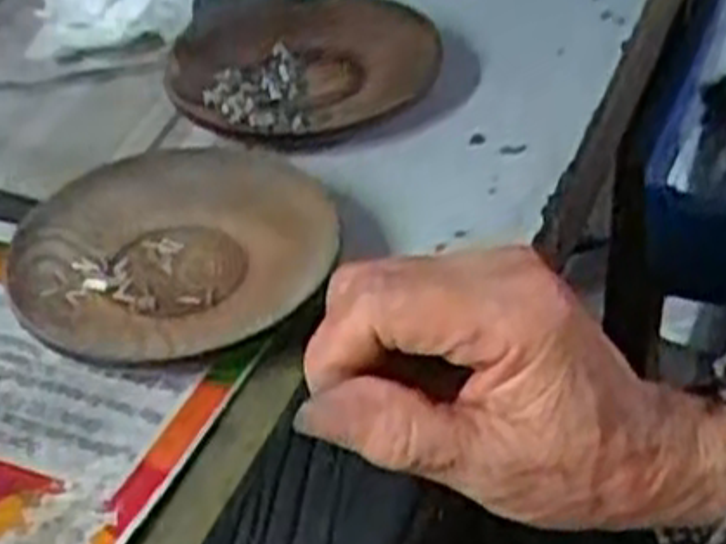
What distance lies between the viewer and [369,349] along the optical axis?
1.076ft

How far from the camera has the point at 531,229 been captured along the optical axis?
0.460 metres

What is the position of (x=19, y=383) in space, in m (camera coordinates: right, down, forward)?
(-0.114, 0.037, 0.413)

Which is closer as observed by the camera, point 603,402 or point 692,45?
point 603,402

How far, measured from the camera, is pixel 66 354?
1.343ft

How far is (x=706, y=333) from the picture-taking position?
1156 mm

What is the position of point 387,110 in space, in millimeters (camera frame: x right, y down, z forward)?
(10, -64, 503)

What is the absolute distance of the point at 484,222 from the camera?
46.2cm

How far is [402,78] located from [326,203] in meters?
0.083

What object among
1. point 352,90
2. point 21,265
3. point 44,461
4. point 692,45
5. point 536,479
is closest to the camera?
point 536,479

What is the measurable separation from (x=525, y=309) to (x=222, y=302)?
0.454 feet

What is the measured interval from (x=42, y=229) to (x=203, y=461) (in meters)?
0.129

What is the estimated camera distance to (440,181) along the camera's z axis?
481mm

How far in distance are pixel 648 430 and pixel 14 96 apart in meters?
0.344

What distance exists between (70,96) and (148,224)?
0.364ft

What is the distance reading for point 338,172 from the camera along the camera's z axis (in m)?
0.484

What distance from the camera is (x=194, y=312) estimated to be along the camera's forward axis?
0.423 m

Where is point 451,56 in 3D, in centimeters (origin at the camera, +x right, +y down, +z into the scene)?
(3.6, -8.8, 51.9)

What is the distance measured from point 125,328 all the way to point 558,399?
0.157m

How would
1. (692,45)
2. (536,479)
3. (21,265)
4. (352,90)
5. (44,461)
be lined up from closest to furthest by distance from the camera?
(536,479)
(44,461)
(21,265)
(352,90)
(692,45)

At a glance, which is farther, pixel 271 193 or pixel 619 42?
pixel 619 42

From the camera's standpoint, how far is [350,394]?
32.6 cm

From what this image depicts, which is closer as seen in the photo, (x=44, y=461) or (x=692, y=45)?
(x=44, y=461)
